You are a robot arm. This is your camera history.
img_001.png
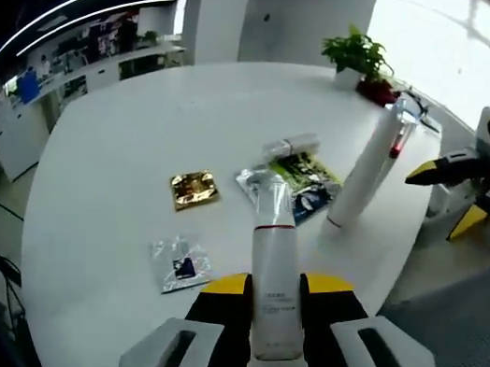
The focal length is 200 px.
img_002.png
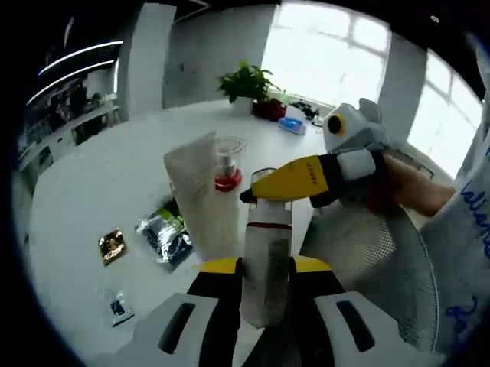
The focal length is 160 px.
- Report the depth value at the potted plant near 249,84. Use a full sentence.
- The potted plant near 249,84 has a depth from the camera of 81.8 cm.
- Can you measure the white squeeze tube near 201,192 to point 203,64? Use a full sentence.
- A straight line from the white squeeze tube near 201,192 to point 203,64 would be 296.5 cm long.
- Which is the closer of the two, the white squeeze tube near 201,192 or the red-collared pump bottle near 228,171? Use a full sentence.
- Comparing the white squeeze tube near 201,192 with the red-collared pump bottle near 228,171, the nearer to the camera is the white squeeze tube.
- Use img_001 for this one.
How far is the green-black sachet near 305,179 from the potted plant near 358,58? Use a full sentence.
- The direct distance between the green-black sachet near 305,179 and the potted plant near 358,58 works out to 83.2 cm.
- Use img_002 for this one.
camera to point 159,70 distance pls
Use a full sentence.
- The estimated depth of point 159,70 from the camera is 169.7 cm.
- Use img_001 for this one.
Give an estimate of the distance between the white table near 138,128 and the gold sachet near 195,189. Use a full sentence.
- The vector from the white table near 138,128 to the gold sachet near 195,189 has a length of 24.6 cm.
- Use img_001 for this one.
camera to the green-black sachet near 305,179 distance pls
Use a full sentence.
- From the lens, the green-black sachet near 305,179 is about 30.0 cm away.
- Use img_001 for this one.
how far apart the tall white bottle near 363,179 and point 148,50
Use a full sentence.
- The straight-line distance between the tall white bottle near 363,179 and point 148,50 is 282.1 cm.
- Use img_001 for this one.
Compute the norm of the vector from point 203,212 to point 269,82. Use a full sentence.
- Measured in 3D, the distance from point 203,212 to point 269,82 is 66.5 cm.
